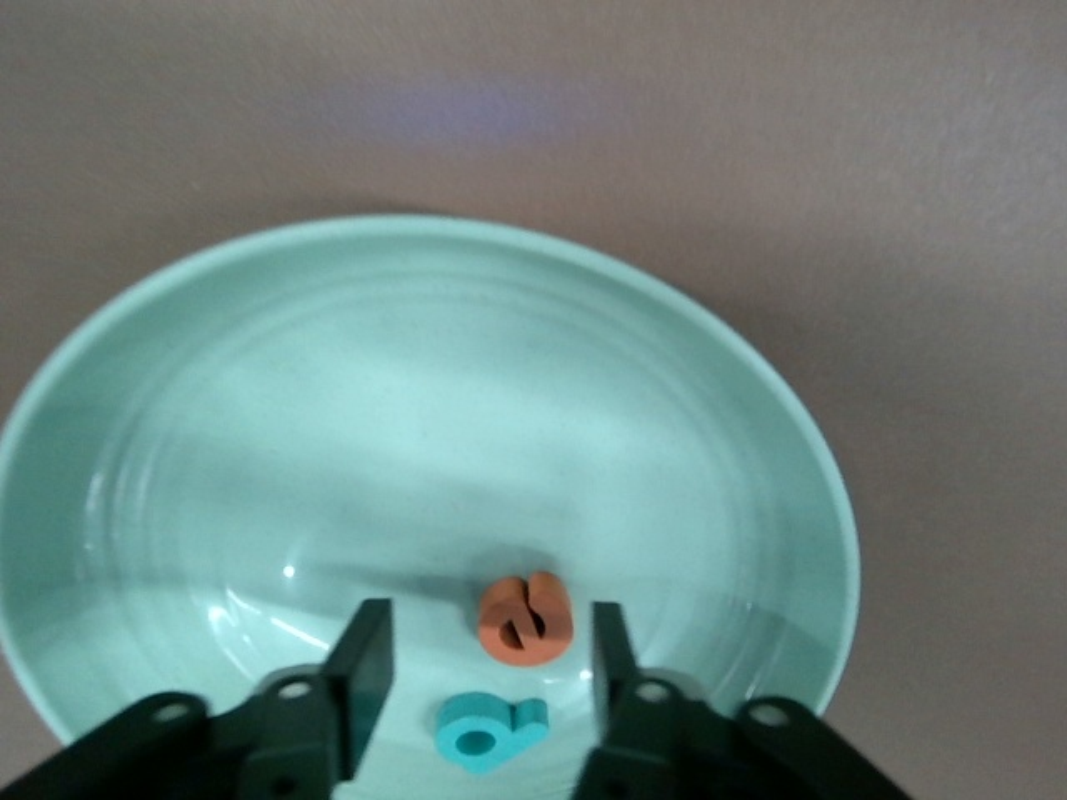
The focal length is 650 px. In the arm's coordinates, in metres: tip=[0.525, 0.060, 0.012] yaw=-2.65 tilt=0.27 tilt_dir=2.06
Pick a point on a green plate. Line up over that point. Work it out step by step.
Green plate: pixel (200, 385)
Spot straight below the gripper: (495, 626)
Error right in the picture ≈ -0.062 m
Error up in the picture ≈ 0.068 m
Picture right, in the arm's axes = (cos(yaw), sin(yaw)) = (cos(-2.65), sin(-2.65)) = (-0.882, -0.472)
Picture up, in the arm's axes = (-sin(yaw), cos(yaw)) = (0.472, -0.882)
Move = error right * picture right + error up * picture up = -0.062 * (-0.882, -0.472) + 0.068 * (0.472, -0.882) = (0.087, -0.031) m
Target = tip + move = (0.525, 0.060) + (0.087, -0.031) = (0.612, 0.029) m
Distance to move = sqrt(0.087^2 + (-0.031)^2) = 0.092 m
Lined up already (within 0.02 m)? 0.092 >= 0.02, so no
